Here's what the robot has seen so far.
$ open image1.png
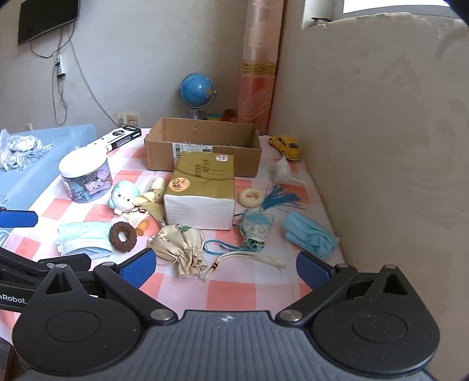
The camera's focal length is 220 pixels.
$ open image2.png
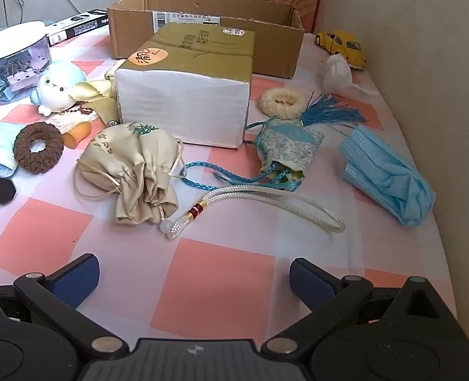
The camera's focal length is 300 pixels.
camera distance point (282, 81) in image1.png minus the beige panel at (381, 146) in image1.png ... 53.3 cm
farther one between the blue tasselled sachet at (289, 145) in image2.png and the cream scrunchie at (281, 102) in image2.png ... The cream scrunchie
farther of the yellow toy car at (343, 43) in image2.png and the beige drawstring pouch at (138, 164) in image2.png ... The yellow toy car
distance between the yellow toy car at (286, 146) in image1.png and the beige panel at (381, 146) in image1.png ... 29.1 cm
